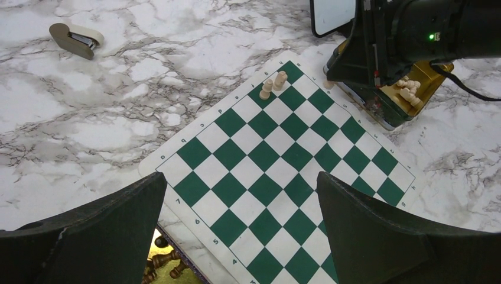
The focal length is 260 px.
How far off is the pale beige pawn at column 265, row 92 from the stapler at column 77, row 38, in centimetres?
29.6 centimetres
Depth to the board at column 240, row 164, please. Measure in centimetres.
38.1 centimetres
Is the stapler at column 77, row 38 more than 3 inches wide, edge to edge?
no
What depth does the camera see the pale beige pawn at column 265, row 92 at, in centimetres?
42.1 centimetres
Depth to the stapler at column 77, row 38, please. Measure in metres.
0.381 metres
